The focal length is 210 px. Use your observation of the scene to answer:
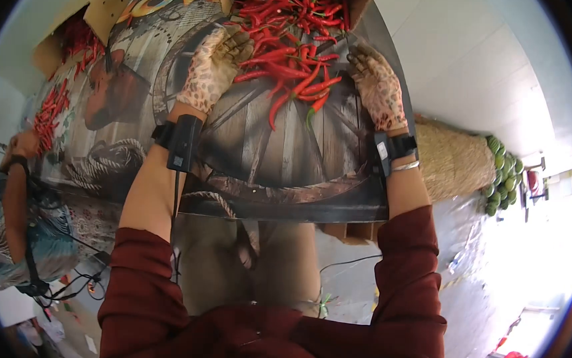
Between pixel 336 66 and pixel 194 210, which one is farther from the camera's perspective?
pixel 336 66

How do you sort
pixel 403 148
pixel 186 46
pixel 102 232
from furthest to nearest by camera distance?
pixel 102 232
pixel 186 46
pixel 403 148

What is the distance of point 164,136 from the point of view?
9.39 inches

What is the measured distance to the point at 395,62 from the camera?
0.372 meters

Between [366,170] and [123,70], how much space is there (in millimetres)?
532

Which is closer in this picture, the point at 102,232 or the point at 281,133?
the point at 281,133

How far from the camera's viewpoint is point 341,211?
0.315 m

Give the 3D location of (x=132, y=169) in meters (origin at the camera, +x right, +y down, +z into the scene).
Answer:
(-0.263, -0.015, 0.280)

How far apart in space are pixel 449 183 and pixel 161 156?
1453mm

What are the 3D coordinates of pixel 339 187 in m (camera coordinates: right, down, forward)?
(0.086, 0.013, 0.320)

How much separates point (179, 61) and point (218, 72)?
0.395 feet

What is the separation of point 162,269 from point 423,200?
1.305 feet

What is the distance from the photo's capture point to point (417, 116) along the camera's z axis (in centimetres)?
120.8

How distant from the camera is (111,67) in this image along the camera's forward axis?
285mm

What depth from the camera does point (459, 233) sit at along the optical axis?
1.174 m

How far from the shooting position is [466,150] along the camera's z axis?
1.005 metres

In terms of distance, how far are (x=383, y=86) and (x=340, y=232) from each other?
0.668 meters

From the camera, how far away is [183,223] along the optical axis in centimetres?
44.6

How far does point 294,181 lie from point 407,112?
0.937ft

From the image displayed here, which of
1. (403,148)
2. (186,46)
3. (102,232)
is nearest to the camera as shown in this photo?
(403,148)

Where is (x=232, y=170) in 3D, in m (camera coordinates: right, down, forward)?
(-0.081, -0.012, 0.302)

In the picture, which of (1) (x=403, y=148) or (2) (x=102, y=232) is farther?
(2) (x=102, y=232)

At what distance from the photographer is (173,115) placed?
0.793 feet
